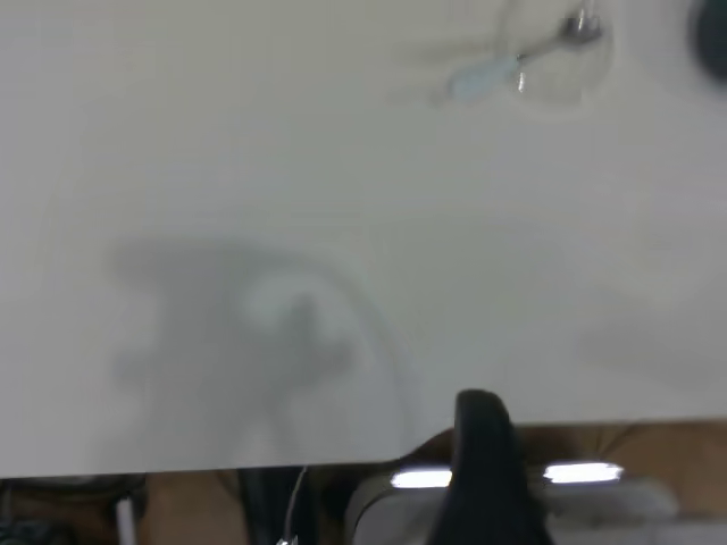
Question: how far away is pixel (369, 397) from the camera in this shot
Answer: 52.9 centimetres

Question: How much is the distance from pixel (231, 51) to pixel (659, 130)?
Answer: 34.0 centimetres

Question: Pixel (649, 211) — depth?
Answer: 56.3 centimetres

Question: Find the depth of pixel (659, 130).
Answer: 56.3 centimetres

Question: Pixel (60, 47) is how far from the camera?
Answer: 48.8 centimetres

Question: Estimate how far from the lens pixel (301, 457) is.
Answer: 52.1 centimetres

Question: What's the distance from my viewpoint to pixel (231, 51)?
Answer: 50.7 centimetres

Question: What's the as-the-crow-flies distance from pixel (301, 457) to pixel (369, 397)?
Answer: 6.7 centimetres

